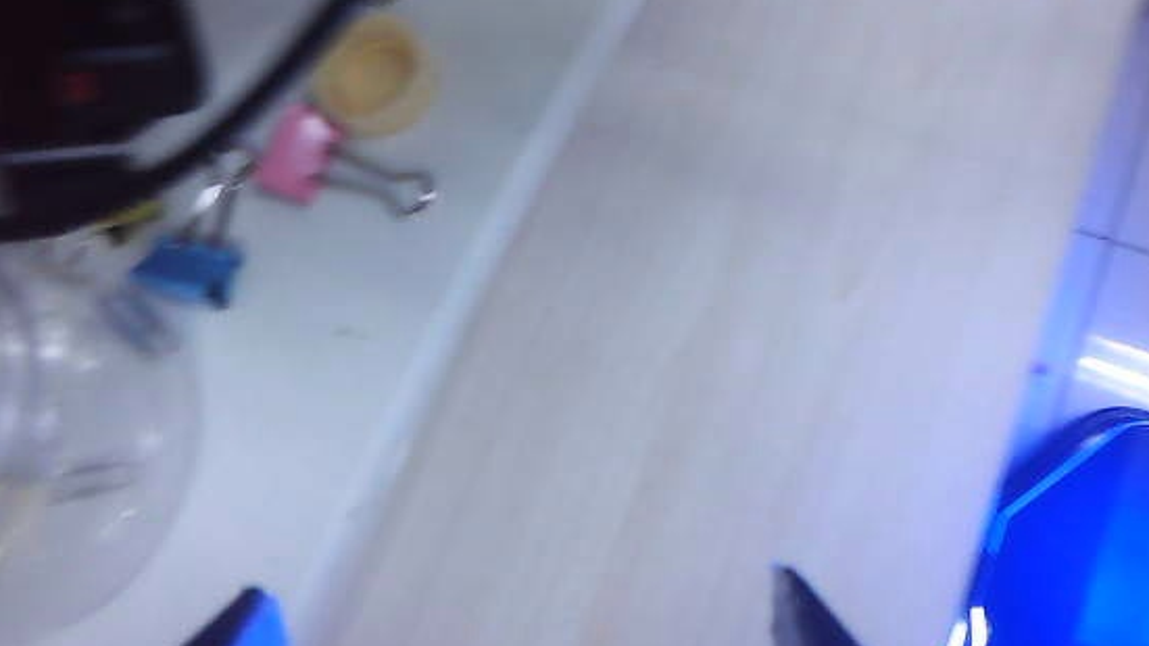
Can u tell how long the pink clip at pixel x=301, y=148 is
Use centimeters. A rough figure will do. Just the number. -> 3
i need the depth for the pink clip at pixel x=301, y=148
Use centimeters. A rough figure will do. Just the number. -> 27
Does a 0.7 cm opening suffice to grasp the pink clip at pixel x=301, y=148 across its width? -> no
